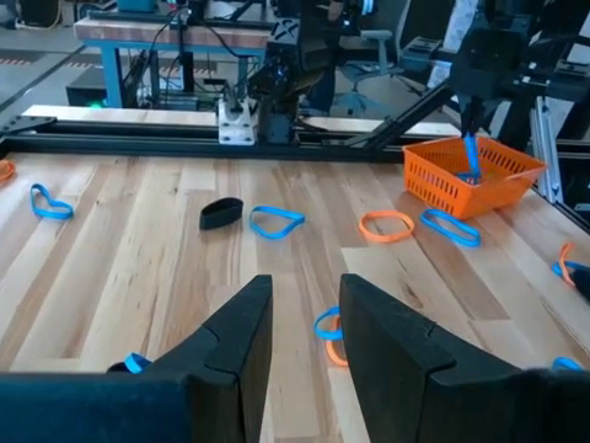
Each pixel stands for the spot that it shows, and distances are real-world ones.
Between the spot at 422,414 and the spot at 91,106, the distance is 2106 millimeters.
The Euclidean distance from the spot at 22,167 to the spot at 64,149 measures 59 millimeters.
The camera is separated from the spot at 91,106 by 1832 millimeters.
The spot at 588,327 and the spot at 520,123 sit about 343 millimeters from each other.
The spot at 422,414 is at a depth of 62 millimeters.
